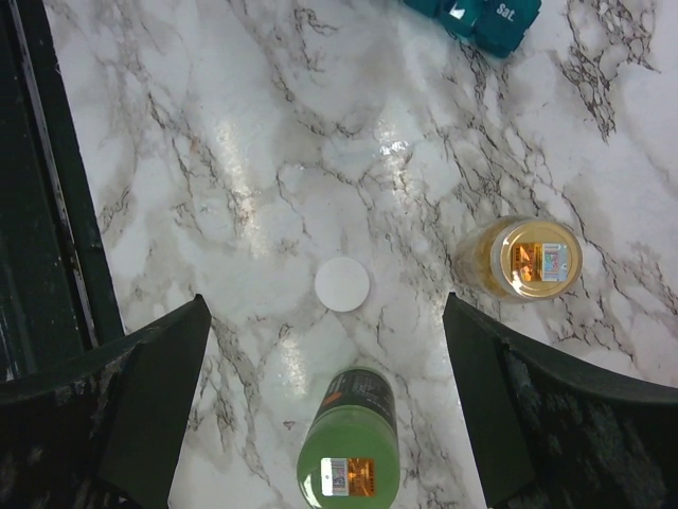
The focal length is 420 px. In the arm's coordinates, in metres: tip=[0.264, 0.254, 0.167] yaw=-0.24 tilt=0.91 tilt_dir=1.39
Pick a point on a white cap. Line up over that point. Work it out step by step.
White cap: at (342, 281)
Where the gripper would land: (350, 292)
Gap right in the picture ≈ -0.005 m
Gap up in the picture ≈ 0.007 m
Picture right, in the arm's axes = (cos(yaw), sin(yaw)) = (cos(-0.24), sin(-0.24)) = (0.971, -0.238)
Picture up, in the arm's axes = (-sin(yaw), cos(yaw)) = (0.238, 0.971)
Move = gap right · picture right + gap up · picture up = -0.005 · (0.971, -0.238) + 0.007 · (0.238, 0.971) = (-0.003, 0.008) m
Goal = tip + move = (0.264, 0.254) + (-0.003, 0.008) = (0.261, 0.262) m
Length of the move = √((-0.003)² + 0.008²) = 0.009 m
Lined up to begin with (within 0.02 m)? 0.009 < 0.02, so yes
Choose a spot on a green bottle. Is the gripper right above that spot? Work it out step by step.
Green bottle: at (350, 460)
Where the gripper would land: (350, 292)
Gap right in the picture ≈ 0.005 m
Gap up in the picture ≈ -0.075 m
Picture right, in the arm's axes = (cos(yaw), sin(yaw)) = (cos(-0.24), sin(-0.24)) = (0.971, -0.238)
Picture up, in the arm's axes = (-sin(yaw), cos(yaw)) = (0.238, 0.971)
Move = gap right · picture right + gap up · picture up = 0.005 · (0.971, -0.238) + (-0.075) · (0.238, 0.971) = (-0.013, -0.074) m
Goal = tip + move = (0.264, 0.254) + (-0.013, -0.074) = (0.251, 0.180) m
Length of the move = √((-0.013)² + (-0.074)²) = 0.075 m
Lined up (within 0.02 m)? 0.075 ≥ 0.02, so no
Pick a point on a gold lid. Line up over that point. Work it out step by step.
Gold lid: at (540, 251)
Where the gripper would land: (350, 292)
Gap right in the picture ≈ 0.096 m
Gap up in the picture ≈ 0.023 m
Picture right, in the arm's axes = (cos(yaw), sin(yaw)) = (cos(-0.24), sin(-0.24)) = (0.971, -0.238)
Picture up, in the arm's axes = (-sin(yaw), cos(yaw)) = (0.238, 0.971)
Move = gap right · picture right + gap up · picture up = 0.096 · (0.971, -0.238) + 0.023 · (0.238, 0.971) = (0.099, -0.001) m
Goal = tip + move = (0.264, 0.254) + (0.099, -0.001) = (0.363, 0.253) m
Length of the move = √(0.099² + (-0.001)²) = 0.099 m
Lined up to begin with (within 0.02 m)? 0.099 ≥ 0.02, so no
